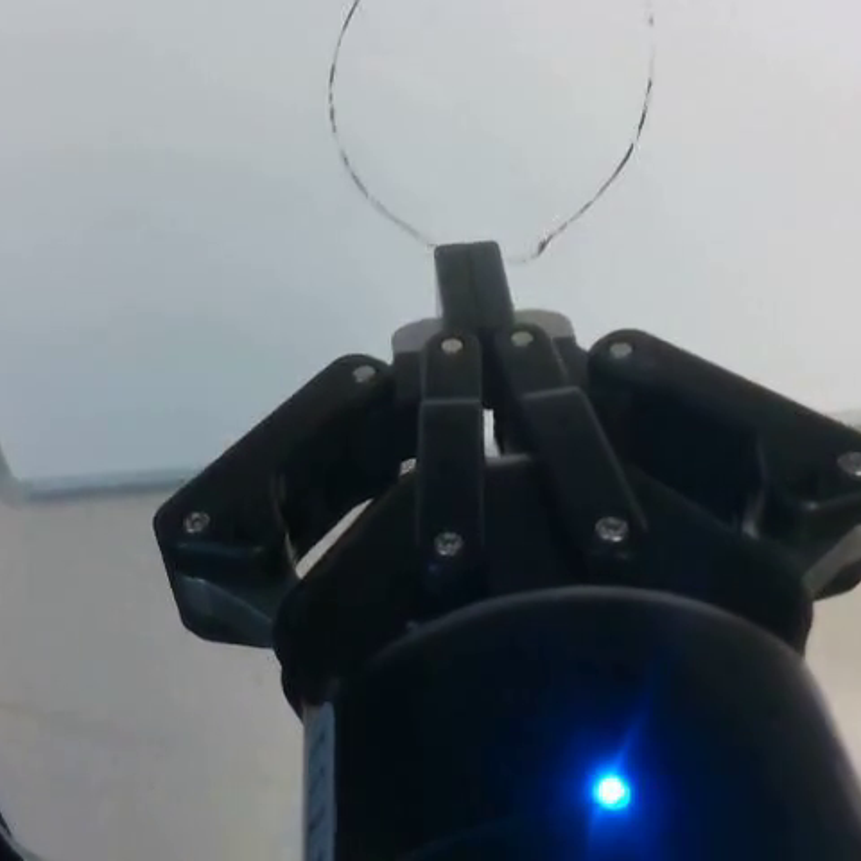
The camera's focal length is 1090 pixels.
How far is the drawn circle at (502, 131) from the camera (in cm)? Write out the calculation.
Physical span: about 13.3 cm
Opposite edges: (332, 131), (641, 131)
Span in pixels = 641 - 332 = 309 px
Depth = focal length * physical span / span in pixels = 1090 * 13.3 / 309 = 46.9 cm
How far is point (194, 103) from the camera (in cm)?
47.5
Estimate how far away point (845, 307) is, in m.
0.520
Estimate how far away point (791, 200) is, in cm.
48.7
